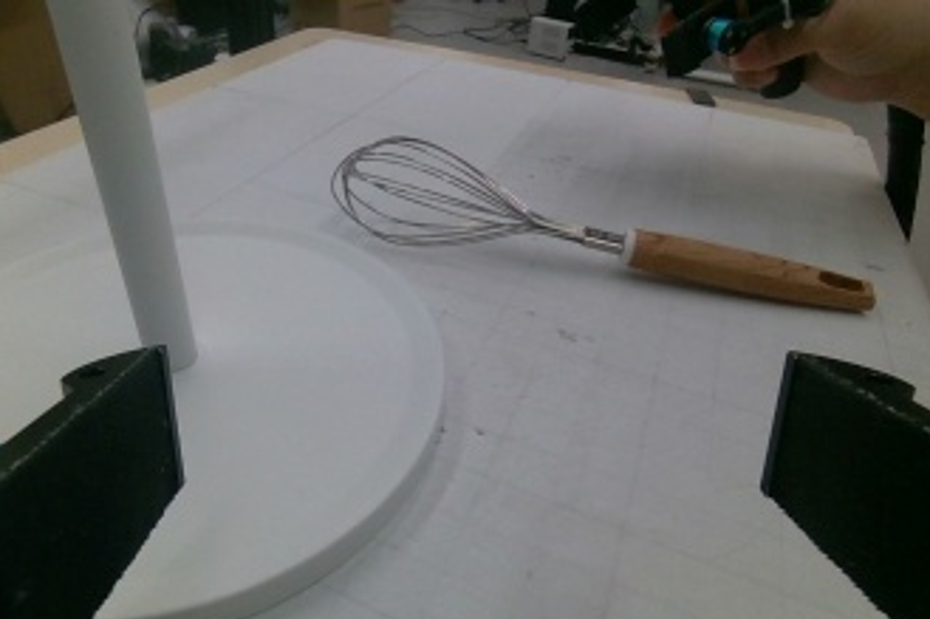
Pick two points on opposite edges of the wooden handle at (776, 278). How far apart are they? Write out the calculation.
Real size ≈ 12.1 cm
Edge pixels: (630, 247), (876, 300)
Size in pixels = √((876 − 630)² + (300 − 247)²) = 252 px
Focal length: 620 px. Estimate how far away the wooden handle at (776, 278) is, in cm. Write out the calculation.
Depth = focal length × real size / size in pixels = 620 × 12.1 / 252 = 29.8 cm
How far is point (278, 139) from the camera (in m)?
0.431
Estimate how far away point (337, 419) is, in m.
0.214
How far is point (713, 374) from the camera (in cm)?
26.1
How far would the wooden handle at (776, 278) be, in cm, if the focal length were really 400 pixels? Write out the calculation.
Depth = focal length × real size / size in pixels = 400 × 12.1 / 252 = 19.2 cm
